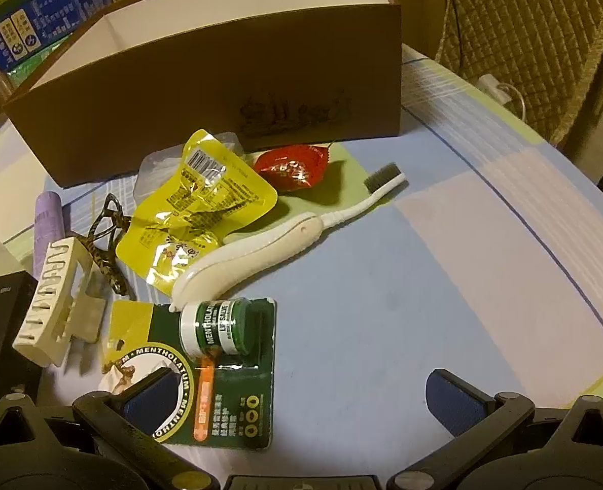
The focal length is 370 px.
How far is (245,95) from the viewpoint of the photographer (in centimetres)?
27.2

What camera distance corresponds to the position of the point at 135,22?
42.1 centimetres

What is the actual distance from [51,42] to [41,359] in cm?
51.7

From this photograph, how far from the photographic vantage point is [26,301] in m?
0.222

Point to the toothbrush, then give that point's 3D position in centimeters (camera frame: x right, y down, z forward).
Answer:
[282,239], at (-1.2, -0.3, 23.7)

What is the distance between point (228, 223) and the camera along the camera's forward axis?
0.853 ft

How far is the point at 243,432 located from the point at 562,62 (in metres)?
0.783

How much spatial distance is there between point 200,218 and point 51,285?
114 millimetres

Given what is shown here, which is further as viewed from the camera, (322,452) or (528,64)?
(528,64)

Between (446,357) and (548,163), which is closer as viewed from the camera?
(446,357)

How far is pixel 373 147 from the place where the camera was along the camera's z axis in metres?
0.301

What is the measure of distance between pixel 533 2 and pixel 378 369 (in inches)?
30.39

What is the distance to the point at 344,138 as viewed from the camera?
1.014 ft

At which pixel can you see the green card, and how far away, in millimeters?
(212, 381), 202 millimeters

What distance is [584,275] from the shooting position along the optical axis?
0.200 metres

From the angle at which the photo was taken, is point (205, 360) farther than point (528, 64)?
No

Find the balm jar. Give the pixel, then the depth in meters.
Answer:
(216, 328), 0.190 meters

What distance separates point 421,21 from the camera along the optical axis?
33.90 inches

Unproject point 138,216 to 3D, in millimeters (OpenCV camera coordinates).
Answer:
(-119, -23, 260)

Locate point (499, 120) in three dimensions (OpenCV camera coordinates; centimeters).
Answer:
(18.1, -11.8, 30.3)
